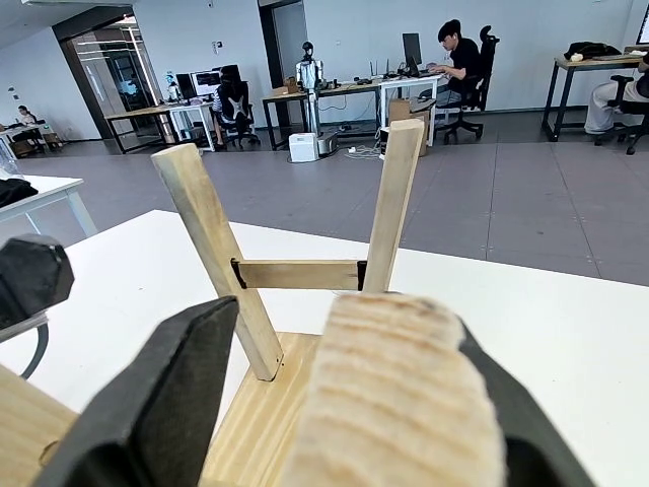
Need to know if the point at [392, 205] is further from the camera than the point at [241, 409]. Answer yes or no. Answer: no
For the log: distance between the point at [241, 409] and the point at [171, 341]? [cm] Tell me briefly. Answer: Somewhere around 24.4 centimetres.
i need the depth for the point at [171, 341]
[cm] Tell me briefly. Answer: Somewhere near 6.8 centimetres.
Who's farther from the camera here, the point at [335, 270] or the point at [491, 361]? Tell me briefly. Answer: Farther: the point at [335, 270]
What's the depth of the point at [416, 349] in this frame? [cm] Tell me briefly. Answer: Around 6.5 centimetres.
